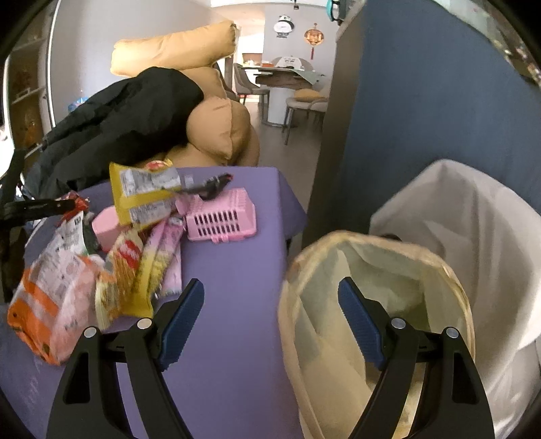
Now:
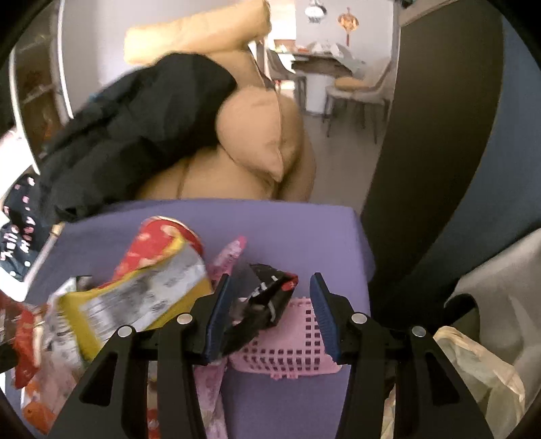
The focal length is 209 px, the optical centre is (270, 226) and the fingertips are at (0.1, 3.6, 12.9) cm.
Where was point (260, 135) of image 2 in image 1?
[217, 128]
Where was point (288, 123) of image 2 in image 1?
[237, 119]
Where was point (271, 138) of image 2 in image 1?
[224, 130]
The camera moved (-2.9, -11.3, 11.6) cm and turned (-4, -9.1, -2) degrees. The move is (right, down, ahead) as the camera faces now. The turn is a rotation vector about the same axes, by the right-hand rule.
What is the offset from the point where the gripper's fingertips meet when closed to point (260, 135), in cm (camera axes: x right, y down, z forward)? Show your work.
Same point in image 1: (217, 128)
Lens distortion: too large to triangulate
Estimated depth ≈ 30.8 cm
Right of the camera ≈ -1.7 cm
Down from the camera ≈ -14.5 cm
From the fingertips = (right, down, depth) - fingertips = (-1.7, -14.5, 30.8) - (0.1, 3.6, 12.9) = (-1.8, -18.1, 17.9) cm
Between the fingers? no
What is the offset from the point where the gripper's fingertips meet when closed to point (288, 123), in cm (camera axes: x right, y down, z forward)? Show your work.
Same point in image 1: (237, 119)
Lens distortion: too large to triangulate
Estimated depth ≈ 30.5 cm
Right of the camera ≈ 2.8 cm
Down from the camera ≈ -16.6 cm
From the fingertips = (right, down, depth) - fingertips = (2.8, -16.6, 30.5) - (0.1, 3.6, 12.9) = (2.7, -20.2, 17.6) cm
Between the fingers? no
